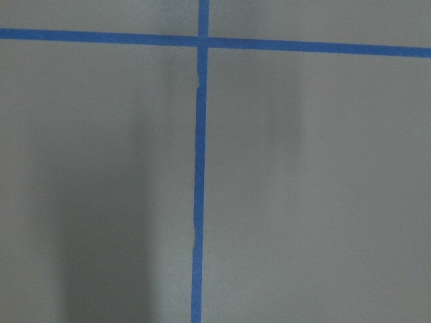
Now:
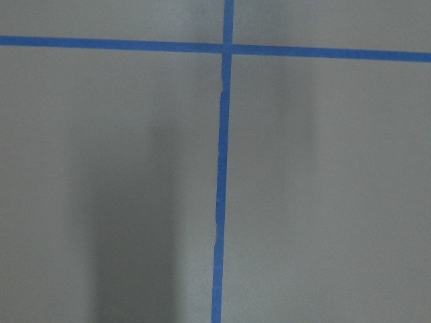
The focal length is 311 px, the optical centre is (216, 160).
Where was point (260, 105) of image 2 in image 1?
[239, 102]
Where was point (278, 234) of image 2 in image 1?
[259, 236]
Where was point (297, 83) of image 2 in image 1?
[276, 79]
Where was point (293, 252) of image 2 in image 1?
[275, 254]
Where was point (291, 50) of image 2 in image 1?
[270, 43]
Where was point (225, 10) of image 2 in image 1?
[200, 0]
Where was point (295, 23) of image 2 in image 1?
[274, 15]
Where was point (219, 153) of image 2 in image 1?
[196, 152]
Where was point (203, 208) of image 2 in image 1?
[180, 211]
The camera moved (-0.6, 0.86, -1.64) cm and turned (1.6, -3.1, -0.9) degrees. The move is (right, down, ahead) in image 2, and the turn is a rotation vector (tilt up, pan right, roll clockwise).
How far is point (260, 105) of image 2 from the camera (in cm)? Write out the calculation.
Match in image 1: (239, 102)
Lens distortion: small
Without the rotation = (239, 102) rotated by (-1.6, 3.1, 0.9) degrees = (257, 111)
Parallax in y = 111 - 105 = 6 px, too small to triangulate
Depth by eye ≈ 32.5 cm
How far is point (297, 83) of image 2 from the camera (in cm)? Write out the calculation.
Match in image 1: (276, 79)
Lens distortion: small
Without the rotation = (276, 79) rotated by (-1.6, 3.1, 0.9) degrees = (294, 88)
Parallax in y = 88 - 83 = 5 px, too small to triangulate
Depth by eye ≈ 32.5 cm
